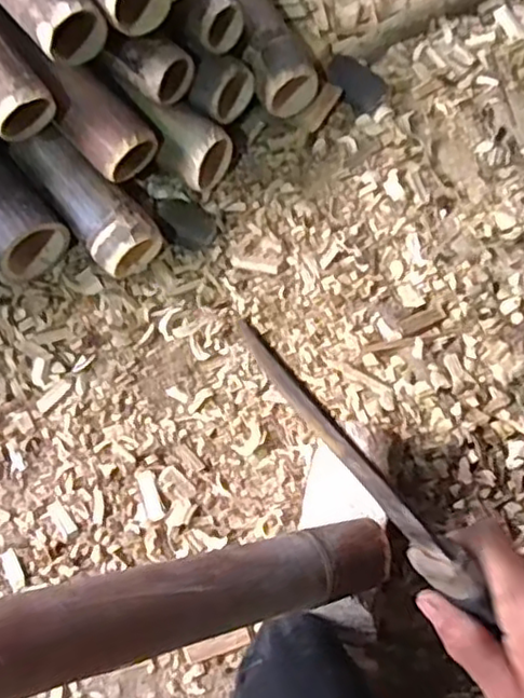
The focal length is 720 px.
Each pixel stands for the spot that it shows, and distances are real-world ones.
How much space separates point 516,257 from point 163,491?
0.378m

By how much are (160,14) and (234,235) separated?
0.630 feet

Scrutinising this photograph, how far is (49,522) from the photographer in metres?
0.601

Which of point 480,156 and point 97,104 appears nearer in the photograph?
point 97,104

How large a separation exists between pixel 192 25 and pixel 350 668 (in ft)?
1.734

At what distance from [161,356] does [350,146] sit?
27.2 cm

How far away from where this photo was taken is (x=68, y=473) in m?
0.614

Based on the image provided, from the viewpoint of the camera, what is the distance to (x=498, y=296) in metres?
0.645

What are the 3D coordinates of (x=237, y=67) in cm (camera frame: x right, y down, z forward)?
(-2.2, -24.6, 64.1)

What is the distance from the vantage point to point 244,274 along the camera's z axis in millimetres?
661

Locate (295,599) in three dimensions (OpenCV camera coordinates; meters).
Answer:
(0.022, 0.162, 0.456)

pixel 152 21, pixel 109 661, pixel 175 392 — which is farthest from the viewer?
pixel 175 392

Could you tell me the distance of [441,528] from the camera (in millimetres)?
583

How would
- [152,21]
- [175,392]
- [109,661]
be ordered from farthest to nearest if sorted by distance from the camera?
[175,392] → [152,21] → [109,661]

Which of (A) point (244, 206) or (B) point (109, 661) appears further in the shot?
(A) point (244, 206)

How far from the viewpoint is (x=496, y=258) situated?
0.656m

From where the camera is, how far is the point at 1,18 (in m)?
0.589

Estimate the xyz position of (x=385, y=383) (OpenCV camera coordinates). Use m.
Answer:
(0.108, 0.031, 0.627)

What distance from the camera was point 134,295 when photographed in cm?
65.5

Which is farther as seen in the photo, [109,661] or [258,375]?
[258,375]

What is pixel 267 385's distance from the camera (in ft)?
2.073

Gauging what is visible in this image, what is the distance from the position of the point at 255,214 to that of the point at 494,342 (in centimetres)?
24.8

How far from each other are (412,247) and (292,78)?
0.186 metres
